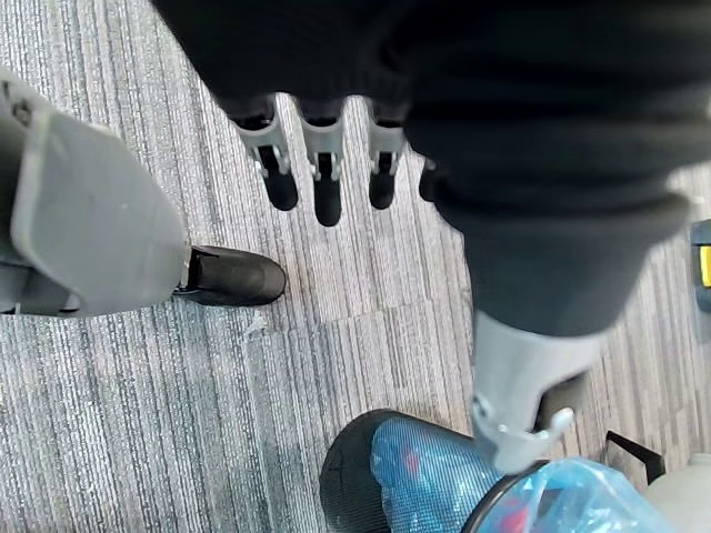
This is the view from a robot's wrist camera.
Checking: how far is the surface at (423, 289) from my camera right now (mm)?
It's about 537 mm away.
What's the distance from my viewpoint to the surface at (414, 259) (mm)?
Somewhere near 534 mm.
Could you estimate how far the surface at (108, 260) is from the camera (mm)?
Maybe 113 mm.
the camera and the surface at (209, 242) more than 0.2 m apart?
yep
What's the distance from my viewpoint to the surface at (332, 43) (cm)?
Looks like 5.4 cm.
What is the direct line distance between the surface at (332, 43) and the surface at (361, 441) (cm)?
Roughly 47.4 cm in a straight line.
